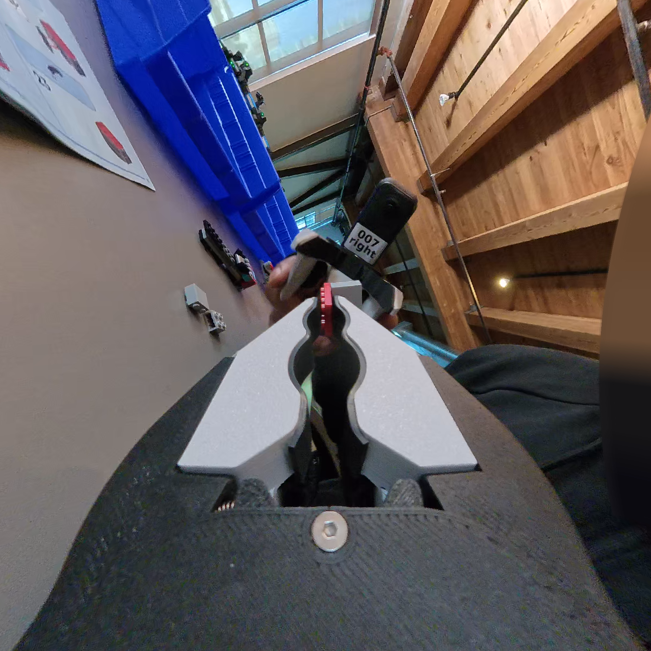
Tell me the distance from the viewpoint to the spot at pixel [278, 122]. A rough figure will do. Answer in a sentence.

The distance from the camera to the spot at pixel [278, 122] is 475 cm.

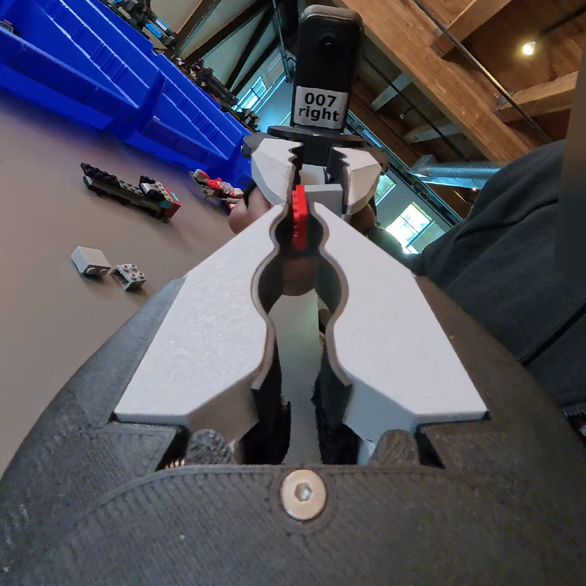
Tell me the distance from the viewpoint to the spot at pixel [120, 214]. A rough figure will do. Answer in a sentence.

The distance from the camera to the spot at pixel [120, 214] is 32 cm.

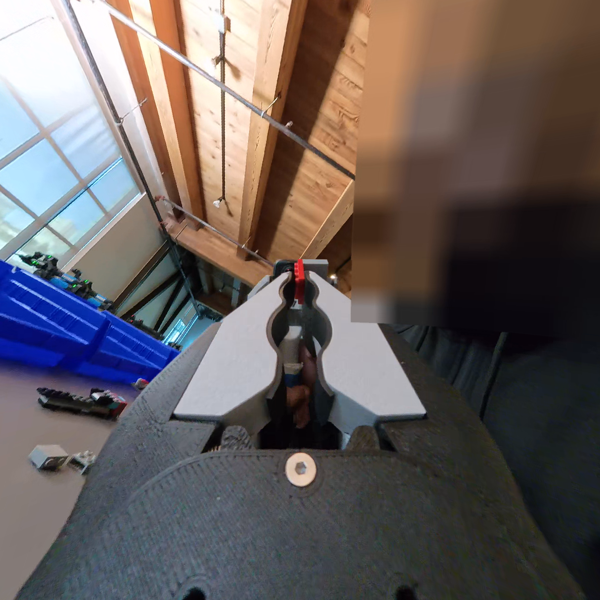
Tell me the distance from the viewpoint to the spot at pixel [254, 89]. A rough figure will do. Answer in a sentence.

The distance from the camera to the spot at pixel [254, 89] is 231 cm.

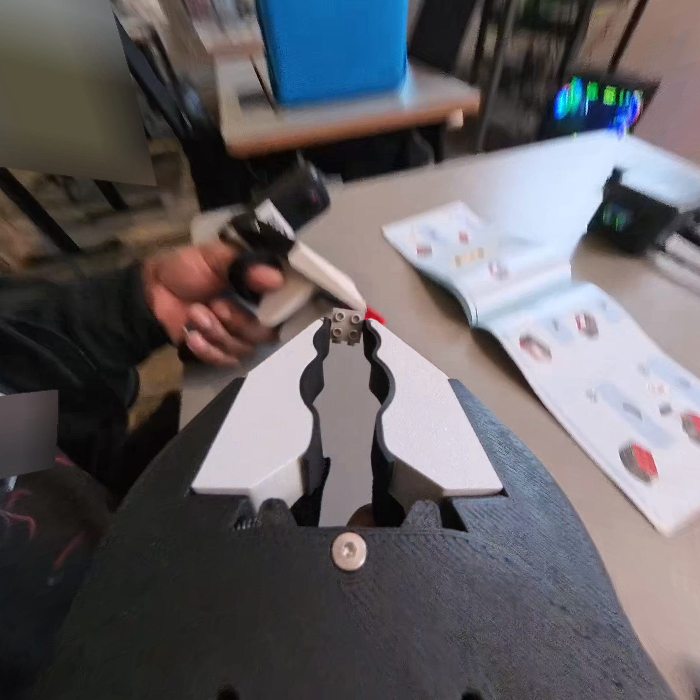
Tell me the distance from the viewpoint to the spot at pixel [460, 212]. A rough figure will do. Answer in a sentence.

The distance from the camera to the spot at pixel [460, 212] is 41 cm.

